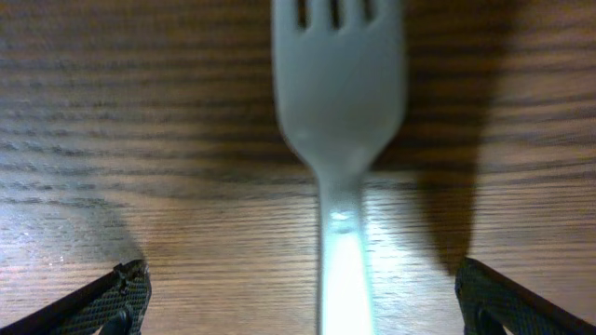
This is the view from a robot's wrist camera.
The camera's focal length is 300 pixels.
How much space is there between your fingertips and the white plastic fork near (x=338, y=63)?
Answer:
It's 2.6 inches.
